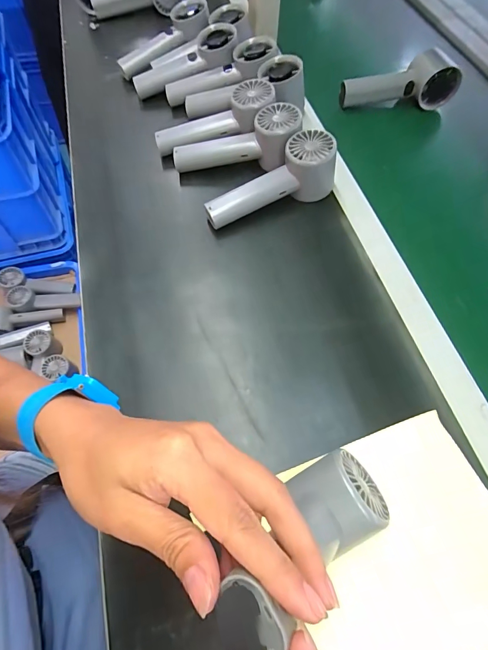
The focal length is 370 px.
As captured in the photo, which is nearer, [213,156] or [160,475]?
[160,475]

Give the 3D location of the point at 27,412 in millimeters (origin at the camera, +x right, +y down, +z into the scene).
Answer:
(-131, 53, 221)

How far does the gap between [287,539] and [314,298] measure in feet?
0.831

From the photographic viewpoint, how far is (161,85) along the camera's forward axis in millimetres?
532

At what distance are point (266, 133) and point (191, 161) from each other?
0.099m

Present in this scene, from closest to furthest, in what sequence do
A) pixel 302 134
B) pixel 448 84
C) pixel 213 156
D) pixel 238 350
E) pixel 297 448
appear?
pixel 297 448 < pixel 238 350 < pixel 302 134 < pixel 213 156 < pixel 448 84

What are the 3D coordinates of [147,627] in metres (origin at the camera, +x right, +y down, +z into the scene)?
(-0.068, 0.213, 0.258)

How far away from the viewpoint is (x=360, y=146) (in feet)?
1.912

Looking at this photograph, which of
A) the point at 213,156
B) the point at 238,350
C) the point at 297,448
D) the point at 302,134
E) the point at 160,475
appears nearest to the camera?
the point at 160,475

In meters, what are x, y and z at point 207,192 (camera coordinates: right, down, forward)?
(-0.046, -0.167, 0.461)

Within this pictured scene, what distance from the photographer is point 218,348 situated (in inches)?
13.97

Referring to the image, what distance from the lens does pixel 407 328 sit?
362 millimetres

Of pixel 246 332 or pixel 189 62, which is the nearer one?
pixel 246 332

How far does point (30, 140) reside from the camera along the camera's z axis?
2.728ft

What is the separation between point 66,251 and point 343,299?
2.590 ft

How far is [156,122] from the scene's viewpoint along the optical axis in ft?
1.763

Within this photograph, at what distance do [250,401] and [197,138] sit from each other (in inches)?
13.49

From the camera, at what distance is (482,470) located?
292 mm

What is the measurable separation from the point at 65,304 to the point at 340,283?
674 millimetres

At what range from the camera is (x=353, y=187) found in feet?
1.465

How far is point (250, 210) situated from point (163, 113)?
0.819 ft

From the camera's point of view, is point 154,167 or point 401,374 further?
point 154,167

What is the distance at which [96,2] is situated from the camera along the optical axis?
64.1 centimetres
